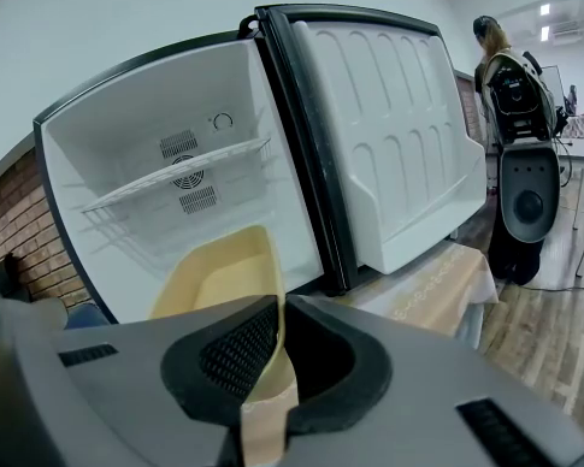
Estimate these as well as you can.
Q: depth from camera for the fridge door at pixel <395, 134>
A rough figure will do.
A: roughly 25 centimetres
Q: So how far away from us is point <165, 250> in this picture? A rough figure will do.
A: roughly 43 centimetres
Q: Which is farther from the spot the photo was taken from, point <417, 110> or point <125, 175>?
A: point <125, 175>
